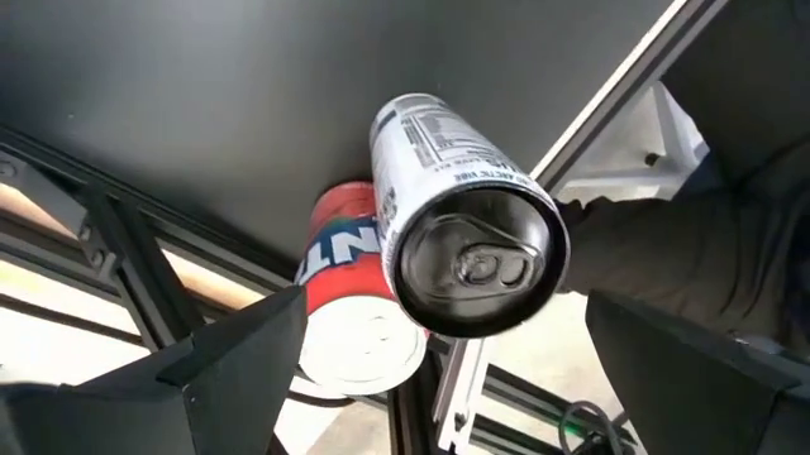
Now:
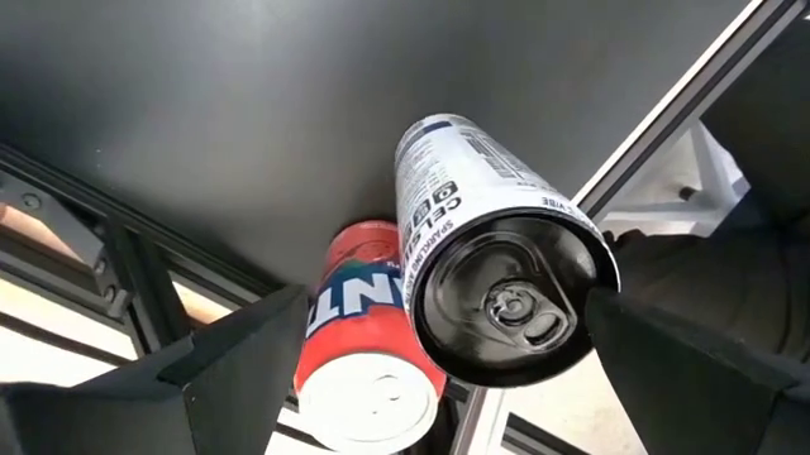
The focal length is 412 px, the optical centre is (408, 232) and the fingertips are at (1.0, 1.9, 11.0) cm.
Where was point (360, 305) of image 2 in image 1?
[349, 254]
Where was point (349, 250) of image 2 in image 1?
[335, 209]
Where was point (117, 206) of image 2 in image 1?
[96, 175]
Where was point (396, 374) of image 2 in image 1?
[386, 316]
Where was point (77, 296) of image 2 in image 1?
[65, 268]
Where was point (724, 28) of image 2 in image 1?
[670, 4]
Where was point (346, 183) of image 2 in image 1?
[326, 147]
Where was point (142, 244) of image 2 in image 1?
[126, 211]
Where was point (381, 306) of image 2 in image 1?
[369, 255]
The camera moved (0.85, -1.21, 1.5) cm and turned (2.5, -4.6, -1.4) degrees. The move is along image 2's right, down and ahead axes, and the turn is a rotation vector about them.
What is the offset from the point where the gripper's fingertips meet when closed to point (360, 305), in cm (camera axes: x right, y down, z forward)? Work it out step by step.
Match in image 1: (349, 254)
Lens distortion: small
With the camera's turn undone = (349, 254) rotated by (-2.5, 4.6, 1.4) degrees = (382, 271)
Shift in y = 271 - 305 = -34 px
Pixels from centre = 271 - 232 = 39 px
Depth = (focal length * move down - pixels from centre * move ahead) / shift = (412 * (-1.21) - 39 * 1.5) / (-34) = (-498.52 - 58.5) / (-34) = -557.02 / (-34) = 16.4 cm
Right of the camera = (x - centre x) * depth / focal length = (360 - 408) * 16.4 / 412 = -1.9 cm
Down from the camera = (y - centre y) * depth / focal length = (305 - 232) * 16.4 / 412 = 2.9 cm
Offset = (right, down, depth) - fingertips = (-1.9, 2.9, 16.4) - (1.0, 1.9, 11.0) = (-2.9, 1.0, 5.4) cm
Would the fingertips close on that exact spot? no
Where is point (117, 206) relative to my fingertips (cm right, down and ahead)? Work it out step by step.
Match in image 1: (96, 175)
Lens distortion: small
With the camera's turn undone = (96, 175) rotated by (-2.5, 4.6, 1.4) degrees = (148, 189)
Shift in x = 148 - 117 = 31 px
Pixels from centre = 148 - 408 = -260 px
Depth = (focal length * move right - pixels from centre * move ahead) / shift = (412 * 0.85 - (-260) * 1.5) / 31 = (350.2 - (-390)) / 31 = 740.2 / 31 = 23.9 cm
Right of the camera ≈ -17.2 cm
Down from the camera ≈ -1.5 cm
Offset = (right, down, depth) - fingertips = (-17.2, -1.5, 23.9) - (1.0, 1.9, 11.0) = (-18.2, -3.4, 12.9) cm
Would the fingertips close on that exact spot? no
